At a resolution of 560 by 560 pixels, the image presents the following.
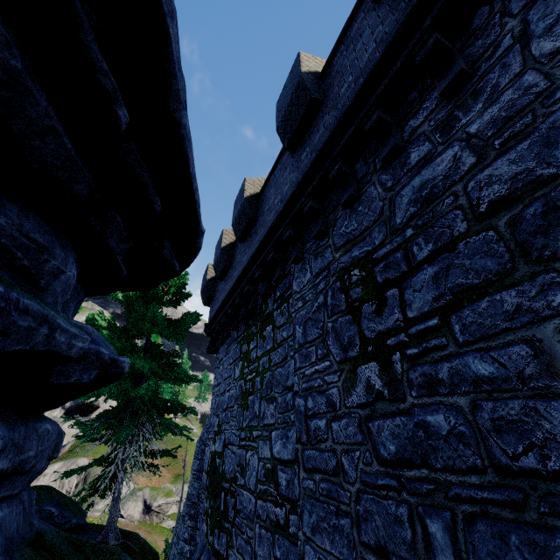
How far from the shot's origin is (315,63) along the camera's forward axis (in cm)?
657

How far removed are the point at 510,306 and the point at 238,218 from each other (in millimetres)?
8276

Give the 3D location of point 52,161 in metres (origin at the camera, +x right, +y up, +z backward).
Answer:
(-2.11, 1.09, -2.59)

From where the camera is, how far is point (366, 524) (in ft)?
10.7

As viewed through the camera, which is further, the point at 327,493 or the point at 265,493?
the point at 265,493

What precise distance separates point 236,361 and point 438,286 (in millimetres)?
7782

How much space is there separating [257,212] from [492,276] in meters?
7.42

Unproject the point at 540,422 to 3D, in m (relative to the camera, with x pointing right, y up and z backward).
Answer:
(1.90, -1.04, -2.05)

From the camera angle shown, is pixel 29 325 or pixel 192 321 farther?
pixel 192 321

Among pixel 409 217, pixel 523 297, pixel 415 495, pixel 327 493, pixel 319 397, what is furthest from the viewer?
pixel 319 397

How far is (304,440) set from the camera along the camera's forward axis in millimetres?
4824

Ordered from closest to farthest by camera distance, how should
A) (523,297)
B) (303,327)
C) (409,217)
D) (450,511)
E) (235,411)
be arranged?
(523,297) < (450,511) < (409,217) < (303,327) < (235,411)

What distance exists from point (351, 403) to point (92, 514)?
134 feet

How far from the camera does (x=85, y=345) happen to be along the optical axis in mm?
2504

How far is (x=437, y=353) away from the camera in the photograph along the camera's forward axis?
9.52 ft

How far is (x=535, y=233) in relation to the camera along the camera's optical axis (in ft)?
7.60

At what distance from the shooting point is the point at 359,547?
10.8ft

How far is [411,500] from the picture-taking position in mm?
2824

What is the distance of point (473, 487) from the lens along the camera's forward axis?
7.70ft

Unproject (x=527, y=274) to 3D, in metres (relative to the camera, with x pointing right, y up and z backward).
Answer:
(2.04, 0.05, -2.31)

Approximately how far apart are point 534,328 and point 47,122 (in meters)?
4.36

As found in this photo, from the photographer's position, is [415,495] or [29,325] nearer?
[29,325]

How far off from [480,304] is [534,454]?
1189 millimetres
